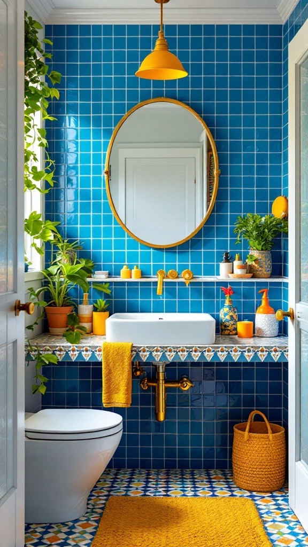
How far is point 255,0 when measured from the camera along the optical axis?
10.6 ft

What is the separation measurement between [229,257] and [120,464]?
1408 mm

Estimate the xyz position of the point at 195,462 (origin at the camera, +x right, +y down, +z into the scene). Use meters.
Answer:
(0.25, 1.14, 3.43)

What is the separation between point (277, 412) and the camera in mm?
3434

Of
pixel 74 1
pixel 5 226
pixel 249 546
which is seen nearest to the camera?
pixel 5 226

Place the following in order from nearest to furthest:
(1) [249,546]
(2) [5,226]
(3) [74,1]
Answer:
1. (2) [5,226]
2. (1) [249,546]
3. (3) [74,1]

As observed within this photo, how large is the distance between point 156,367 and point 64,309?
2.07ft

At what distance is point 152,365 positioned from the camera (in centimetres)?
343

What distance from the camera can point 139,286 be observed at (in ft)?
11.4

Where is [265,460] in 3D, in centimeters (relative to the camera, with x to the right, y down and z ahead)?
(60, 100, 306)

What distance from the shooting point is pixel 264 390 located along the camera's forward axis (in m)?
3.44

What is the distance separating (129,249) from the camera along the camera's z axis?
348 centimetres

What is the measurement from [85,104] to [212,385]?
6.12 feet

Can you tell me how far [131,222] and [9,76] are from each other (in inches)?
57.9

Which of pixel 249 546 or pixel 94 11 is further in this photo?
pixel 94 11

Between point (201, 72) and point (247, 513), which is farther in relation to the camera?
point (201, 72)

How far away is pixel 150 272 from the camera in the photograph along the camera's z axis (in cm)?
348

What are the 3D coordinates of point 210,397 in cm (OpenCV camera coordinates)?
(34, 75, 343)

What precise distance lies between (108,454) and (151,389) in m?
0.83

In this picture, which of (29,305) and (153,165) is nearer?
(29,305)

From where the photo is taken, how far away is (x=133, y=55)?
3.43 metres

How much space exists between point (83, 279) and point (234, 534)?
59.1 inches

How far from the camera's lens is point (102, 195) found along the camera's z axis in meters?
3.48
